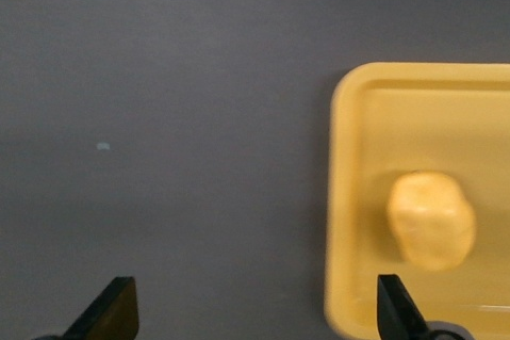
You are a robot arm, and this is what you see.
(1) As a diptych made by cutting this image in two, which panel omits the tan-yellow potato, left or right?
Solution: left
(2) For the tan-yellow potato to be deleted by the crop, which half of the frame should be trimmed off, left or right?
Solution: right
